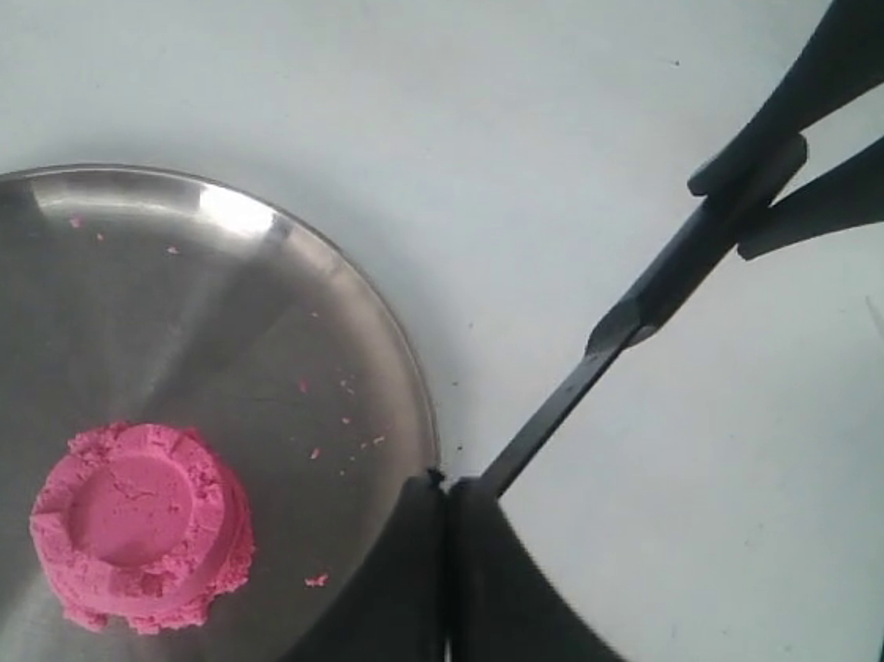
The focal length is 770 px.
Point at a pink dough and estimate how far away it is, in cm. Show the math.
Location: (139, 527)
Endpoints: (37, 548), (249, 507)
Size in the image = sqrt((249 - 37)^2 + (548 - 507)^2) = 216 px
Real size ≈ 7.5 cm
Depth = focal length * real size / size in the image = 770 * 7.5 / 216 = 26.7 cm
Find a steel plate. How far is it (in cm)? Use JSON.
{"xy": [330, 286], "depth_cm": 35.8}
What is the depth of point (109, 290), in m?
0.34
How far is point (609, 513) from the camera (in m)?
0.35
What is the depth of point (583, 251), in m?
0.42
